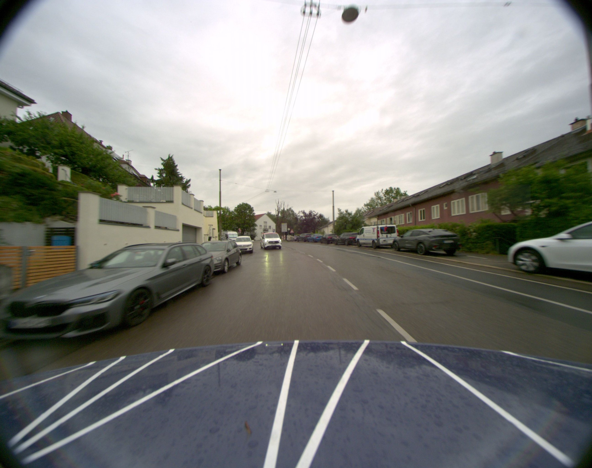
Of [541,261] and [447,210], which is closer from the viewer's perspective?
[541,261]

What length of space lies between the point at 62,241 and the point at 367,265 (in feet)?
37.3

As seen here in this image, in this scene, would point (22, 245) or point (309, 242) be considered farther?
point (309, 242)

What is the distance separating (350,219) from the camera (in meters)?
32.4

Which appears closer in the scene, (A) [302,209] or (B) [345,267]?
(B) [345,267]

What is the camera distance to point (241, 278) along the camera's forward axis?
8339 mm

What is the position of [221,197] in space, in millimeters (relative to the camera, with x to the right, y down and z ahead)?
(-10380, -5350, 28697)

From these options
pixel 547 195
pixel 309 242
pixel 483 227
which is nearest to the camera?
pixel 547 195

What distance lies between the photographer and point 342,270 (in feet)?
29.0

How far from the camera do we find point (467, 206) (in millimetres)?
18823

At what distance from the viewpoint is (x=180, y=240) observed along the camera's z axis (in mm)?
13006

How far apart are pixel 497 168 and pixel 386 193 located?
4112 centimetres

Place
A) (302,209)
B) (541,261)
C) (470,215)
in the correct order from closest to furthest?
(541,261) → (470,215) → (302,209)

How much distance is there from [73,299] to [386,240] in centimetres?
1714

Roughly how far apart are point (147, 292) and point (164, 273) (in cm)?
62

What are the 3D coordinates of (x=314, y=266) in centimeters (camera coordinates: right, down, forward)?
(86, 149, 1036)

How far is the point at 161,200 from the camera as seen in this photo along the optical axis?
12.8 meters

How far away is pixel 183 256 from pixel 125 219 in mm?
4899

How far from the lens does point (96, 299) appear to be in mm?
3301

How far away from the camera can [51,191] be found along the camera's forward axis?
7.54m

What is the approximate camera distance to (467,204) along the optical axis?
18.8 metres

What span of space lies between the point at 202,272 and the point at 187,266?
2.61ft

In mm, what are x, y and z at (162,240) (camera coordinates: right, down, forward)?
(-7106, 229, 10946)
